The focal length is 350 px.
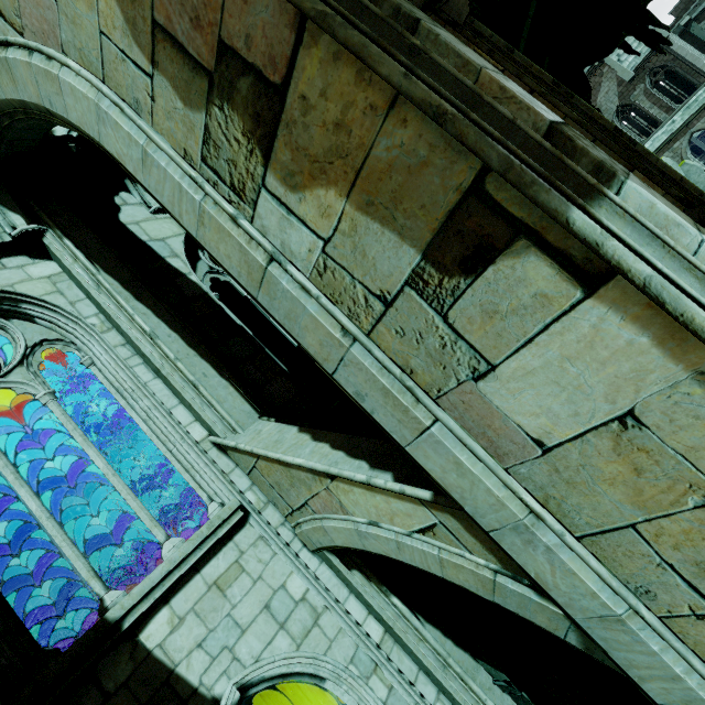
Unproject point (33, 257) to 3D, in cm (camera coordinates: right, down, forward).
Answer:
(-554, -166, 612)

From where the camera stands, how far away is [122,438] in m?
9.12

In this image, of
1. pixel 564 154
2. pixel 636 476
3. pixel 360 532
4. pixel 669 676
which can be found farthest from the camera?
pixel 360 532

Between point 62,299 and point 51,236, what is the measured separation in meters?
1.22

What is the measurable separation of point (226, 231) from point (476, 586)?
3.97m

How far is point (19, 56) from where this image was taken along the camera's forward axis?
12.0 feet

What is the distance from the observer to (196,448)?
5.49 metres

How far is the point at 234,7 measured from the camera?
2.14 metres

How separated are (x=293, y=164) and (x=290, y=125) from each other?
0.74ft

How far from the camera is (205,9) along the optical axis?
7.41 feet

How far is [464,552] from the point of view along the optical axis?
3.27 metres

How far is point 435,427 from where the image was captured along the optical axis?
8.70ft

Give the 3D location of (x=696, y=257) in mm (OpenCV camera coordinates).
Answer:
(1512, -418, 1548)

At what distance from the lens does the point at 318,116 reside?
214 centimetres

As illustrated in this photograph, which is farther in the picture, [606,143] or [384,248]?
[606,143]

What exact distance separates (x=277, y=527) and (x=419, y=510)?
2860 millimetres

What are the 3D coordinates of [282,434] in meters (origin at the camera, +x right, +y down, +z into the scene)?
(-0.99, 1.17, 5.01)

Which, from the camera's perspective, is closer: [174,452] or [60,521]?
[174,452]

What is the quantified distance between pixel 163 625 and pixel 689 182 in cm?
969

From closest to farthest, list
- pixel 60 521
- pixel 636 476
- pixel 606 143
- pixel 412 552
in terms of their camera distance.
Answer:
1. pixel 636 476
2. pixel 412 552
3. pixel 606 143
4. pixel 60 521

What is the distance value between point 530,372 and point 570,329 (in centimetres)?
35

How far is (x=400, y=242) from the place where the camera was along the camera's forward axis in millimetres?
2205

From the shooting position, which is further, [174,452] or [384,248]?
[174,452]
